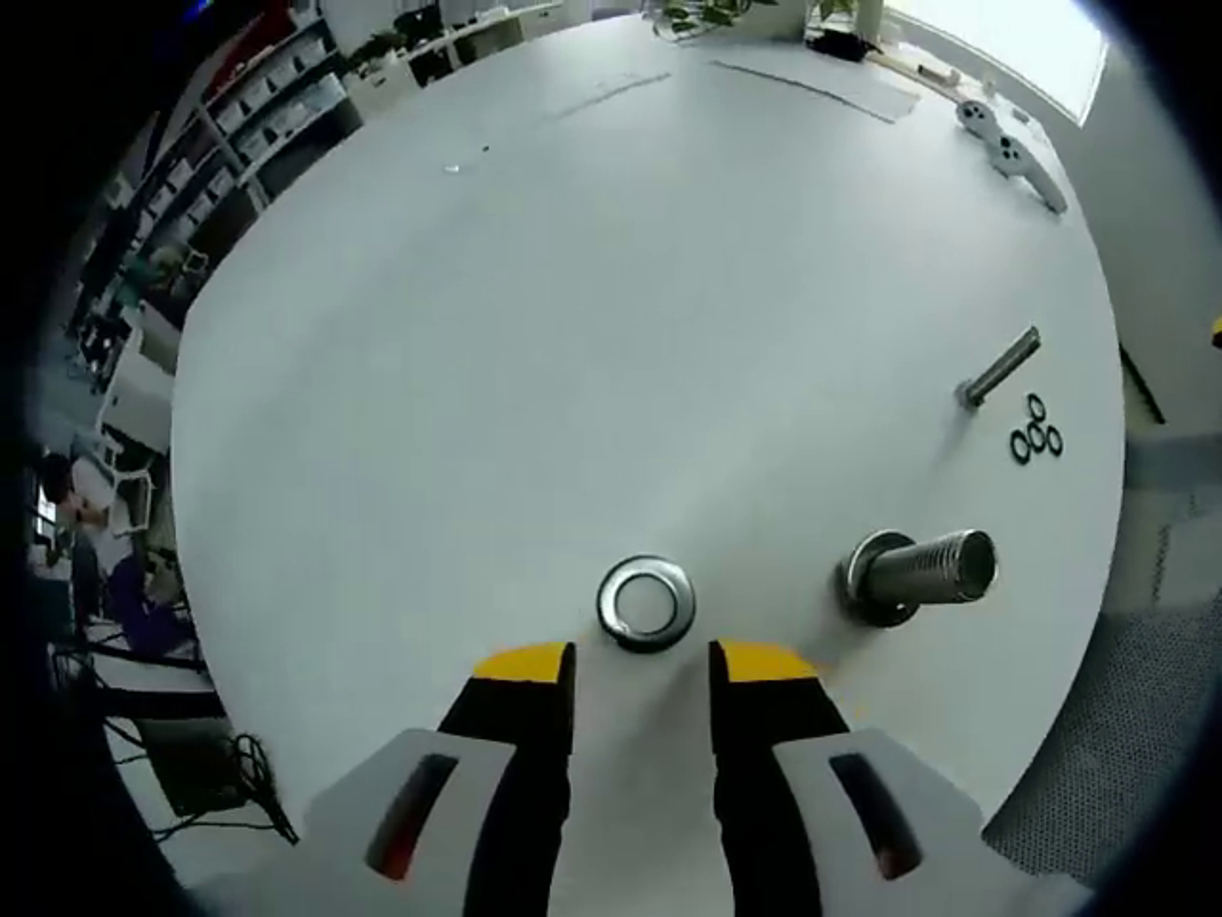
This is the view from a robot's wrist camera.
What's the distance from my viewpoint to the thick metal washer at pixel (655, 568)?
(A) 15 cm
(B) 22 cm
(A)
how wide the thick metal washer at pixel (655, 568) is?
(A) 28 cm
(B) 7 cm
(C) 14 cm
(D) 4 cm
(D)
